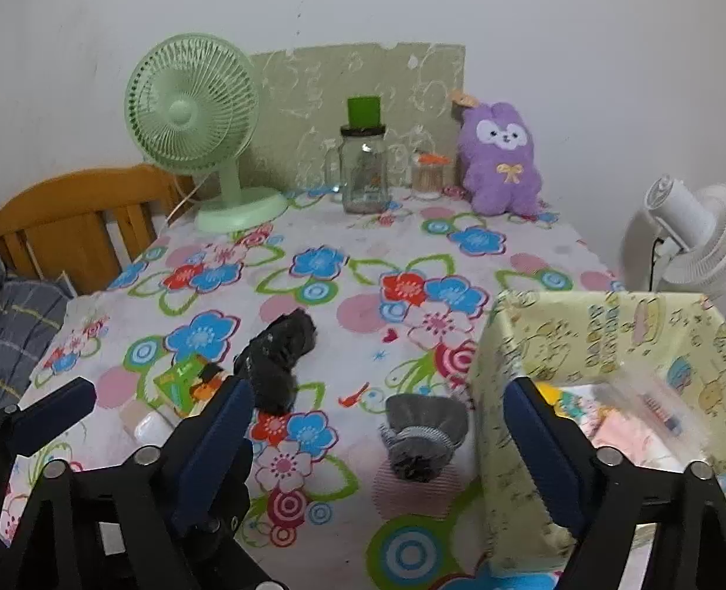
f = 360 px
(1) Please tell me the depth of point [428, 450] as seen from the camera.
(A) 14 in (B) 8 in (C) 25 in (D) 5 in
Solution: (B) 8 in
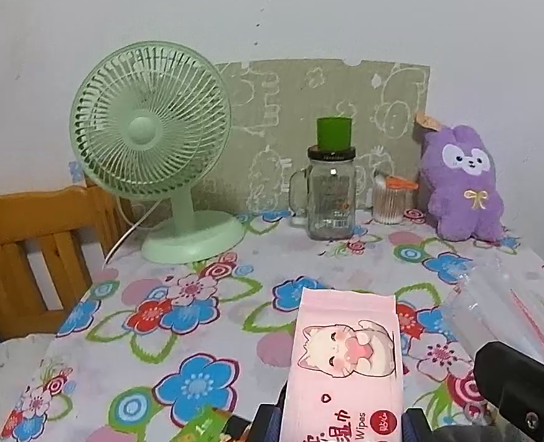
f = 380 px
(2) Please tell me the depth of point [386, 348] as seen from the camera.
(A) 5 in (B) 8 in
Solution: (A) 5 in
